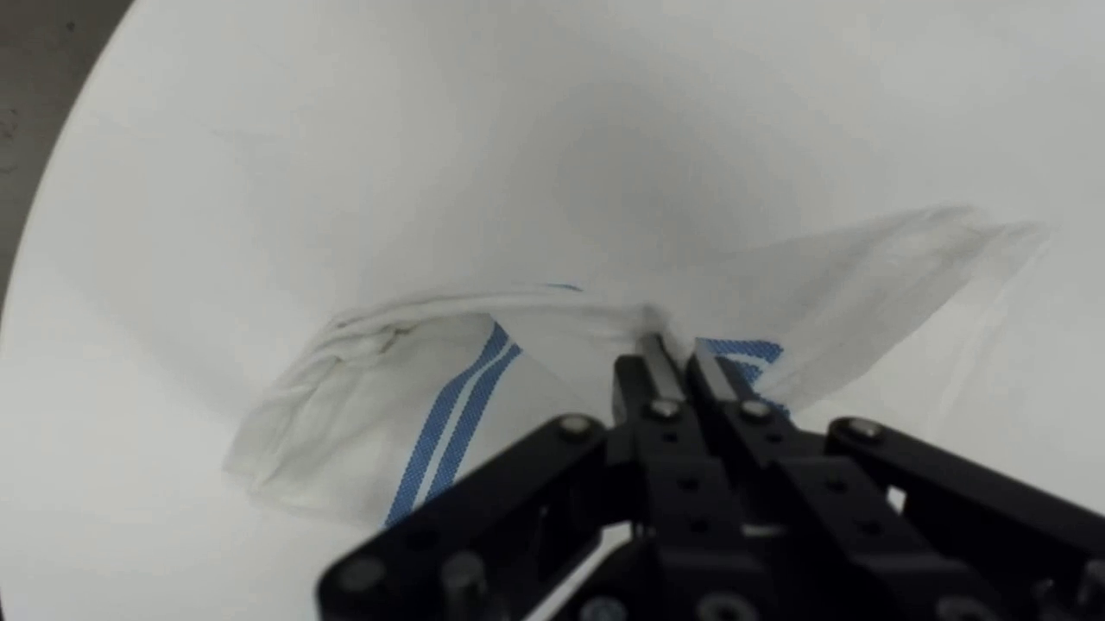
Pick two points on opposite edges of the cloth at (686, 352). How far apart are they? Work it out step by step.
True size ~ 39.9 cm
Edge pixels: (234, 442), (1003, 290)
Apparent size = sqrt((1003 - 234)**2 + (442 - 290)**2) = 784 px
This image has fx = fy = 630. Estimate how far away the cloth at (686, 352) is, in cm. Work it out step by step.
Depth = focal length * true size / apparent size = 630 * 39.9 / 784 = 32.1 cm
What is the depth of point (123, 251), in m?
0.29
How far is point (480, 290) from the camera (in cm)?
30.5
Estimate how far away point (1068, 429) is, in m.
0.36
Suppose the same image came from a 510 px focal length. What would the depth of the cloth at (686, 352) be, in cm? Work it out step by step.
Depth = focal length * true size / apparent size = 510 * 39.9 / 784 = 26.0 cm
